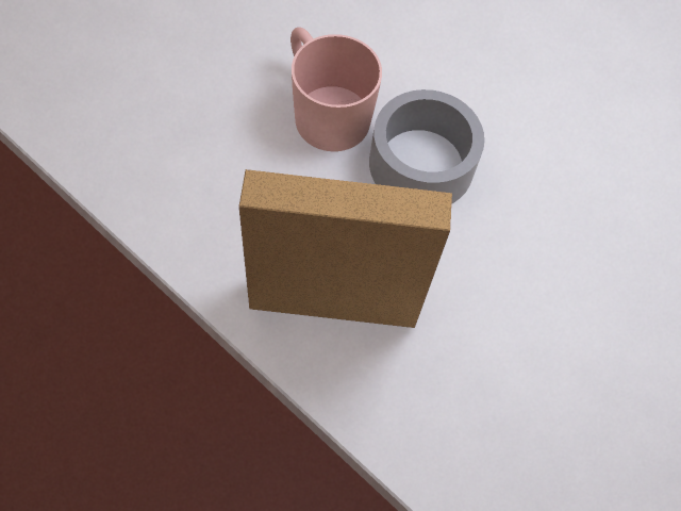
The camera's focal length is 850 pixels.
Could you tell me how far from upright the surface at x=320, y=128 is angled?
About 3°.
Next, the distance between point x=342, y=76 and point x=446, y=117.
About 10.6 cm.
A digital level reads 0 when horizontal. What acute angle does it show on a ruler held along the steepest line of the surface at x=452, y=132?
About 90°.
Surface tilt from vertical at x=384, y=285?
About 0°.
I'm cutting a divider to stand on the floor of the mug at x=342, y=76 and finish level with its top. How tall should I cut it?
About 6.7 cm.
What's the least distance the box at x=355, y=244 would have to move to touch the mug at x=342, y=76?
About 13.2 cm.
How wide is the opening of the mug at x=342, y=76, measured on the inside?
About 7.4 cm.
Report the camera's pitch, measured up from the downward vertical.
About 26°.
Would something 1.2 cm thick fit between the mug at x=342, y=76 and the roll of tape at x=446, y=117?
Nope.
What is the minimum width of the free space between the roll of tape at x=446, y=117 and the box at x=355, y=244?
About 8.5 cm.
